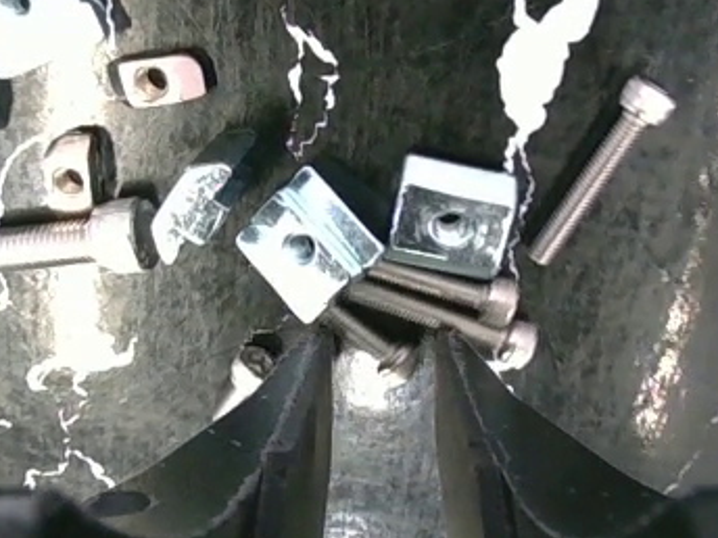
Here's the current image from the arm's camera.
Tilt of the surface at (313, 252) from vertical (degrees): 71
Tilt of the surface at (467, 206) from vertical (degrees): 80
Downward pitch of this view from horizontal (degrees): 66
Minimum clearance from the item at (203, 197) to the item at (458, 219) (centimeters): 2.4
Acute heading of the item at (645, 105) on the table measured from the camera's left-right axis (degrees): 59
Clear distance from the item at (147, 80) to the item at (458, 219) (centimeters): 3.5
